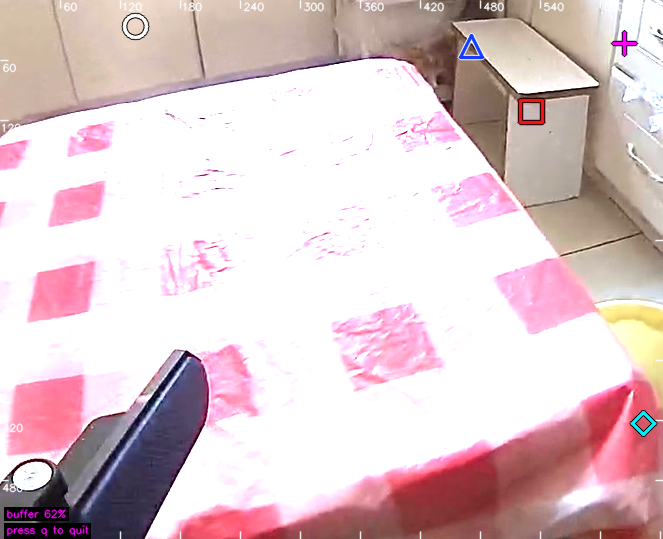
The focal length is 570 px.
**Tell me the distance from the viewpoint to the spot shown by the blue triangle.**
~109.1 cm.

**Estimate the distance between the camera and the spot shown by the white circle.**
~133.5 cm.

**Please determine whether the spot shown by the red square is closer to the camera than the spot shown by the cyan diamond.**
No.

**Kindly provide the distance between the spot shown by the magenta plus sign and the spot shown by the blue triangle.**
~34.1 cm.

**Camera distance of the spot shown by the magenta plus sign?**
~83.8 cm.

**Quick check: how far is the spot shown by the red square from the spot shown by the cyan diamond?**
~79.8 cm.

